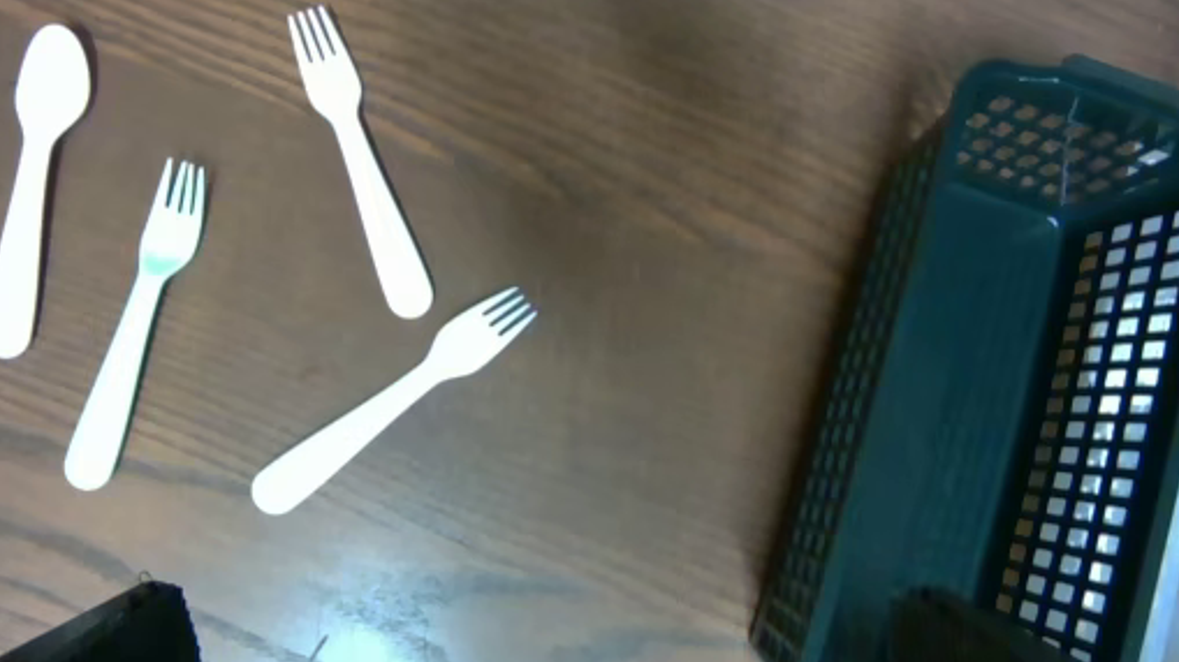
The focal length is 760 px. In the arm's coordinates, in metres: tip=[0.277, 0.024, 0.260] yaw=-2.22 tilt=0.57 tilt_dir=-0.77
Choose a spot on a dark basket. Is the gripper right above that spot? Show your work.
Dark basket: pixel (1008, 429)
Going straight down, the gripper lands at: (488, 491)
Offset right in the image ≈ 0.264 m
Offset up in the image ≈ 0.032 m
Image right, in the arm's axes = (cos(yaw), sin(yaw)) = (cos(-2.22), sin(-2.22)) = (-0.605, -0.797)
Image up, in the arm's axes = (-sin(yaw), cos(yaw)) = (0.797, -0.605)
Move = offset right × image right + offset up × image up = 0.264 × (-0.605, -0.797) + 0.032 × (0.797, -0.605) = (-0.134, -0.230) m
New position = tip + move = (0.277, 0.024) + (-0.134, -0.230) = (0.143, -0.206) m
Length of the move = √((-0.134)² + (-0.230)²) = 0.266 m
Lined up (within 0.02 m)? 0.266 ≥ 0.02, so no
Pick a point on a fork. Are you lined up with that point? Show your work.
Fork: pixel (473, 336)
Going straight down, the gripper lands at: (488, 491)
Offset right in the image ≈ -0.009 m
Offset up in the image ≈ 0.075 m
Image right, in the arm's axes = (cos(yaw), sin(yaw)) = (cos(-2.22), sin(-2.22)) = (-0.605, -0.797)
Image up, in the arm's axes = (-sin(yaw), cos(yaw)) = (0.797, -0.605)
Move = offset right × image right + offset up × image up = -0.009 × (-0.605, -0.797) + 0.075 × (0.797, -0.605) = (0.065, -0.038) m
New position = tip + move = (0.277, 0.024) + (0.065, -0.038) = (0.342, -0.014) m
Length of the move = √(0.065² + (-0.038)²) = 0.075 m
Lined up (within 0.02 m)? 0.075 ≥ 0.02, so no
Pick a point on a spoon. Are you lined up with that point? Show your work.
Spoon: pixel (52, 96)
Going straight down, the gripper lands at: (488, 491)
Offset right in the image ≈ -0.217 m
Offset up in the image ≈ 0.190 m
Image right, in the arm's axes = (cos(yaw), sin(yaw)) = (cos(-2.22), sin(-2.22)) = (-0.605, -0.797)
Image up, in the arm's axes = (-sin(yaw), cos(yaw)) = (0.797, -0.605)
Move = offset right × image right + offset up × image up = -0.217 × (-0.605, -0.797) + 0.190 × (0.797, -0.605) = (0.283, 0.058) m
New position = tip + move = (0.277, 0.024) + (0.283, 0.058) = (0.560, 0.082) m
Length of the move = √(0.283² + 0.058²) = 0.289 m
Lined up (within 0.02 m)? 0.289 ≥ 0.02, so no
